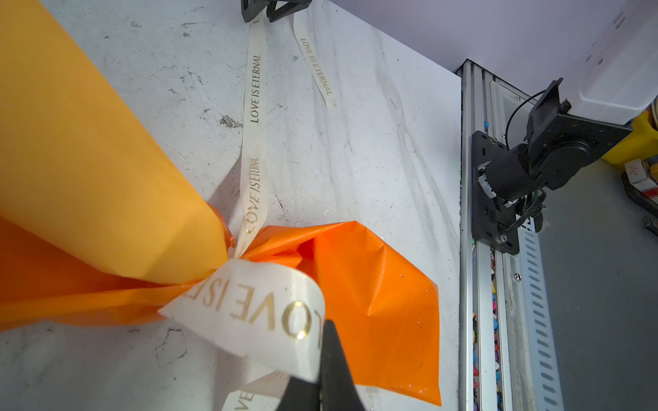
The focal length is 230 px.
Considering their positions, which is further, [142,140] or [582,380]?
[582,380]

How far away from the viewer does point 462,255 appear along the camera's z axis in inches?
12.08

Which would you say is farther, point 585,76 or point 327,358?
point 585,76

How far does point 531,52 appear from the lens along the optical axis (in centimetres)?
47.7

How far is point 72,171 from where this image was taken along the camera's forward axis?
11.4cm

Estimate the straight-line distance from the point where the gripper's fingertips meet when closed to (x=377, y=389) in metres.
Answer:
0.167

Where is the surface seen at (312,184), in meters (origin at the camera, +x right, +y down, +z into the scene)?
(-0.013, -0.020, 0.275)

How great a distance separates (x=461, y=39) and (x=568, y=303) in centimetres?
48.7

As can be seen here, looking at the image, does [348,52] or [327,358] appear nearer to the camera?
[327,358]

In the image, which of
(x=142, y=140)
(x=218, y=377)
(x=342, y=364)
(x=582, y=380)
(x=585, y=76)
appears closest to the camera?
(x=342, y=364)

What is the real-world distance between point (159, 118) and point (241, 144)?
0.086 meters

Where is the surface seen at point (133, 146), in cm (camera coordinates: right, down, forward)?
(-10.0, -2.7, 12.2)

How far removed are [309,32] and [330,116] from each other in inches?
6.60

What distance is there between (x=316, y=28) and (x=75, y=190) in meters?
0.406

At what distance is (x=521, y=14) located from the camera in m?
0.433

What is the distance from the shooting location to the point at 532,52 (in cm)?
47.6

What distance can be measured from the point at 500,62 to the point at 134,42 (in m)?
0.662

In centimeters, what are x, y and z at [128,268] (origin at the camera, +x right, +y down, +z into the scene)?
(-11.2, 3.6, 13.3)

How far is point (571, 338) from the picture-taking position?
29.8cm

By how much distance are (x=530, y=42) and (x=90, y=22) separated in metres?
0.722

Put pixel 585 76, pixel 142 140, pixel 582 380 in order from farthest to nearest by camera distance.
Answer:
pixel 582 380, pixel 585 76, pixel 142 140

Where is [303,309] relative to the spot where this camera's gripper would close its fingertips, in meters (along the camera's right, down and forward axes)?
(-0.006, -0.017, -0.015)

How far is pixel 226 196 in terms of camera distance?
238 millimetres

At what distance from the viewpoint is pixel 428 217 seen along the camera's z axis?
308 mm

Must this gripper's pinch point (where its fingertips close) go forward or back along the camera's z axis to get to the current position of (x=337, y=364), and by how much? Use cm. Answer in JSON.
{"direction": "back", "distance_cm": 2.4}

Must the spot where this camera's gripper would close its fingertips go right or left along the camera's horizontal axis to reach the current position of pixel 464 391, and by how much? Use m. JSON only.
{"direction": "right", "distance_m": 0.145}

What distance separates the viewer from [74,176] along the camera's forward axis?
11.4cm
